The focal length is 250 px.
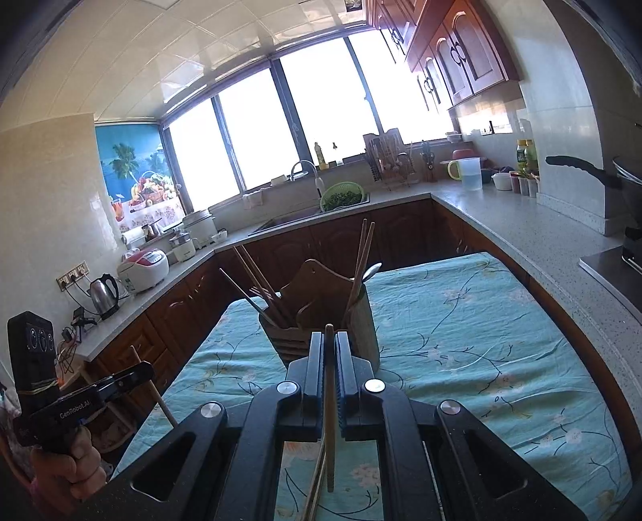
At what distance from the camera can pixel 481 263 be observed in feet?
1.621

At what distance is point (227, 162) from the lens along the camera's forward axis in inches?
80.35

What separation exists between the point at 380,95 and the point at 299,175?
40.27 inches

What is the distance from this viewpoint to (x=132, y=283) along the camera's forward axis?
1076 millimetres

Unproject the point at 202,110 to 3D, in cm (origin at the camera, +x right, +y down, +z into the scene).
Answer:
(-120.4, -160.2, 179.0)

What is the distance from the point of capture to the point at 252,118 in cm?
184.6

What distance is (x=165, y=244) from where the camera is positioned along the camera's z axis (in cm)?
160.1

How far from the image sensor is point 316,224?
1.443 m

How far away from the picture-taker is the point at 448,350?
32.5 cm

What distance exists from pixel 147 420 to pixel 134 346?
28.62 inches

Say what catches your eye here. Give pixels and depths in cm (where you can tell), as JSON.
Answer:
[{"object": "light wooden chopstick", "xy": [330, 405]}, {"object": "U-shaped kitchen counter", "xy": [522, 224], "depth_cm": 49.9}, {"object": "wooden utensil holder", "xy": [321, 317], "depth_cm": 32.6}]

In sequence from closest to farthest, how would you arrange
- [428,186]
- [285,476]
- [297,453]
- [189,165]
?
[285,476], [297,453], [428,186], [189,165]

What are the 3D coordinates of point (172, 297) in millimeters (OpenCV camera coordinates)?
(-814, 122, 1125)

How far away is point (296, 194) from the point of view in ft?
6.504

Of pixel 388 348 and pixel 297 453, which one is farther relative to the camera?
pixel 388 348

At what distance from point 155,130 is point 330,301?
8.775 ft

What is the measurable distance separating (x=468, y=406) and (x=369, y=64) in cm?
236.9

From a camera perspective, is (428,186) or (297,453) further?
(428,186)
